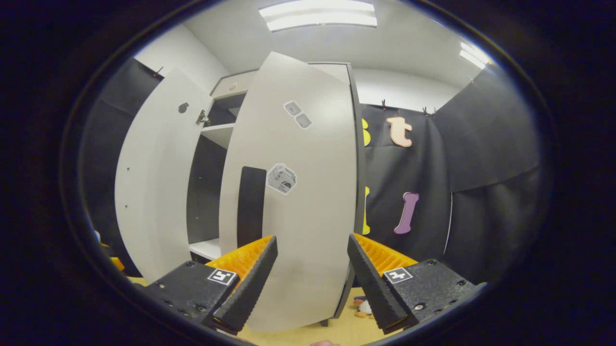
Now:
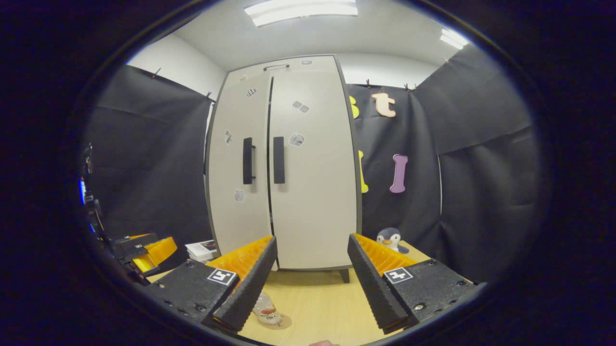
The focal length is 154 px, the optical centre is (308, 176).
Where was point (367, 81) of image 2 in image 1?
[383, 102]
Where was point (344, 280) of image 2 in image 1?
[323, 325]
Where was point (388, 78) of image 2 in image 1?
[406, 100]
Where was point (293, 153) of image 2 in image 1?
[270, 198]
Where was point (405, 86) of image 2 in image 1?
[423, 110]
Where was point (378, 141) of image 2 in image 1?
[388, 175]
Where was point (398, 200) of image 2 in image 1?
[400, 243]
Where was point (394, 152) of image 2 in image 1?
[405, 188]
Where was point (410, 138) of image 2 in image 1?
[424, 172]
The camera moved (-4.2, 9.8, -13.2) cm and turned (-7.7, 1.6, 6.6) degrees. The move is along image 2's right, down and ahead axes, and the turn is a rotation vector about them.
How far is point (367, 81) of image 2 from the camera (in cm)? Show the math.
In image 1: (383, 102)
Lens distortion: too large to triangulate
Depth by eye ≈ 95.1 cm
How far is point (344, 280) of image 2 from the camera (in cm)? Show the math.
In image 1: (323, 325)
Lens distortion: too large to triangulate
Depth by eye ≈ 50.3 cm
